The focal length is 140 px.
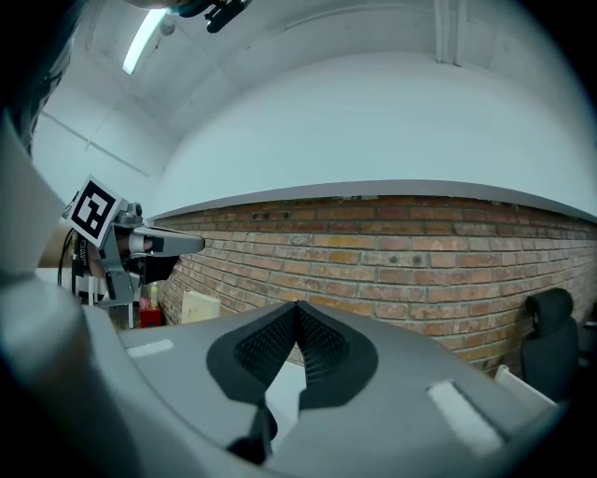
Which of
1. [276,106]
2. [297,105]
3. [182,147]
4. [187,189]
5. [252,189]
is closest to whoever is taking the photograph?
[252,189]

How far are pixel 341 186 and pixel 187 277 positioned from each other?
1.17 meters

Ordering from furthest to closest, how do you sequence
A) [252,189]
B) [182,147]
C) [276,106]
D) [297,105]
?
1. [182,147]
2. [276,106]
3. [297,105]
4. [252,189]

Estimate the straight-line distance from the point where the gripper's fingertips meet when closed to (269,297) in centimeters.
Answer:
53.0

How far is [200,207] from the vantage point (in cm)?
84.9

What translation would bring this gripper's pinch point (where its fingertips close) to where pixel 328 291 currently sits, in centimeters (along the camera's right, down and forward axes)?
(11.7, 16.0, 38.1)

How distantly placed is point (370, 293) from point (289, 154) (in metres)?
0.63

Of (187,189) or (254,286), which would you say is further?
(187,189)

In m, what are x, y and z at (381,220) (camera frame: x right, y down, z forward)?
(0.306, -0.047, 0.481)

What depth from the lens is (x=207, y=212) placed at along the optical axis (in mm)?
958

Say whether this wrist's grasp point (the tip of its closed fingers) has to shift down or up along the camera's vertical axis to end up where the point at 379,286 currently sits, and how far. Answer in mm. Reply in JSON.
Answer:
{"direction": "down", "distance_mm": 126}

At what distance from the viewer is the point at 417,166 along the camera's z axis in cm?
34.4

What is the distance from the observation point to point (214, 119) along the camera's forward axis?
1.27 meters

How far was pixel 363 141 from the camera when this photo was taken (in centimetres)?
44.3

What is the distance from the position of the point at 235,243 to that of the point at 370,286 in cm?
68.1

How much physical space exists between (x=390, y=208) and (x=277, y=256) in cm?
50.0

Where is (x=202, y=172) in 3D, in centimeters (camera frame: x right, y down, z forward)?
(-71.0, -45.4, 88.2)

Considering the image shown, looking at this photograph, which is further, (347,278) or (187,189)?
(187,189)

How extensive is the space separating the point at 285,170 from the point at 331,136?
23.6 centimetres

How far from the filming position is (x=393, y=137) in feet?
1.31

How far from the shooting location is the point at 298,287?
1.765 feet

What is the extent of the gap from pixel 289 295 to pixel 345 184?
466 mm

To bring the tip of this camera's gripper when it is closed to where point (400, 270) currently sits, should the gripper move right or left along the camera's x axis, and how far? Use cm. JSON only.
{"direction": "right", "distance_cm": 35.3}

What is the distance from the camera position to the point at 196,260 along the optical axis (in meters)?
0.86

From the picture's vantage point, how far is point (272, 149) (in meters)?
0.62

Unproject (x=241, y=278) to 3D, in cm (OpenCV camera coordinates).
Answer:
(-28.8, 22.6, 65.9)

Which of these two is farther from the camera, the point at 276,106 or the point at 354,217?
the point at 276,106
